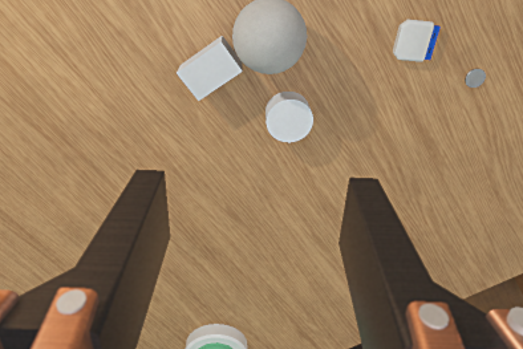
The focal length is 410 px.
| the plug located at (416, 40) left/right of gripper | right |
| fingertip-to-ball located at (270, 35) distance (cm) | 24.3 |
| the coin located at (475, 77) depth estimate (cm) | 42.1 |
| the block located at (210, 68) separation from fingertips (cm) | 28.6 |
| the cap located at (288, 117) separation from fingertips (cm) | 30.2 |
